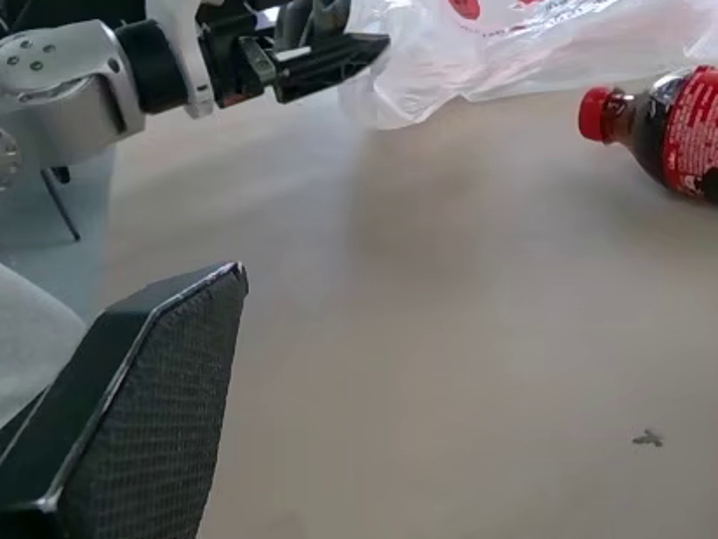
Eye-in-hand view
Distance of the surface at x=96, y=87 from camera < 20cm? no
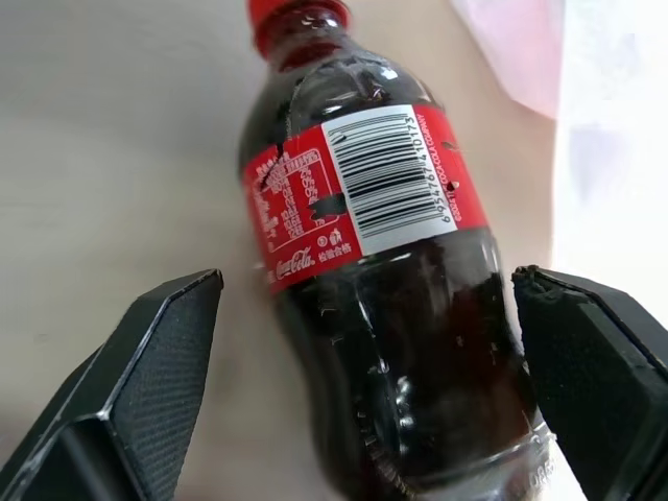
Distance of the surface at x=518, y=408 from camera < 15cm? yes
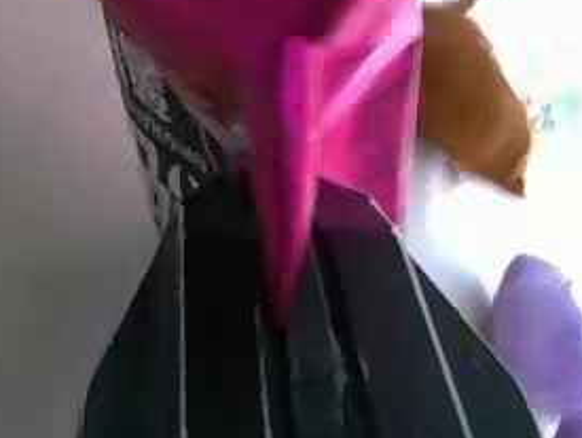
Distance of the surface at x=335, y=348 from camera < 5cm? no
